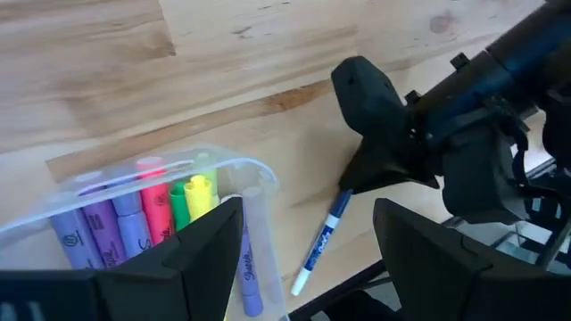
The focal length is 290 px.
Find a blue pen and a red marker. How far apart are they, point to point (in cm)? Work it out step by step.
Blue pen: pixel (342, 200), depth ≈ 29.2 cm
Red marker: pixel (155, 201), depth ≈ 19.5 cm
Offset in the image plane ≈ 14.4 cm
Depth offset = 29.2 − 19.5 = 9.7 cm
Distance = √(offset in the image plane² + depth offset²) = √(14.4² + 9.7²) = 17.4 cm
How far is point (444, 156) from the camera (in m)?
0.217
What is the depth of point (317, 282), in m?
0.322
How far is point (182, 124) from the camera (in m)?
0.213
